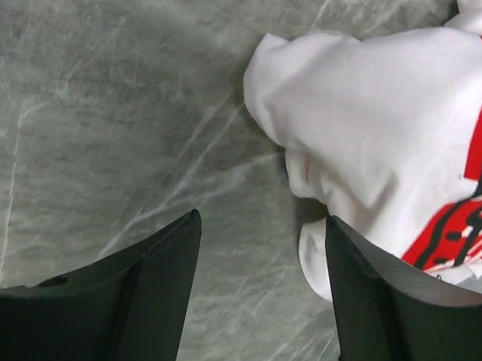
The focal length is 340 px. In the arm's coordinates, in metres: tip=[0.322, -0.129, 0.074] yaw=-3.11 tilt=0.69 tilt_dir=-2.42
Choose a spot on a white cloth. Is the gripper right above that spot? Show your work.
White cloth: at (373, 117)
Going straight down, the gripper lands at: (205, 167)
Gap right in the picture ≈ 0.055 m
Gap up in the picture ≈ 0.040 m
Picture right, in the arm's axes = (cos(yaw), sin(yaw)) = (cos(-3.11), sin(-3.11)) = (-1.000, -0.032)
Picture up, in the arm's axes = (-sin(yaw), cos(yaw)) = (0.032, -1.000)
Move = gap right × picture right + gap up × picture up = 0.055 × (-1.000, -0.032) + 0.040 × (0.032, -1.000) = (-0.054, -0.042) m
Target = tip + move = (0.322, -0.129) + (-0.054, -0.042) = (0.268, -0.171) m
Length of the move = √((-0.054)² + (-0.042)²) = 0.068 m
Lined up (within 0.02 m)? 0.068 ≥ 0.02, so no
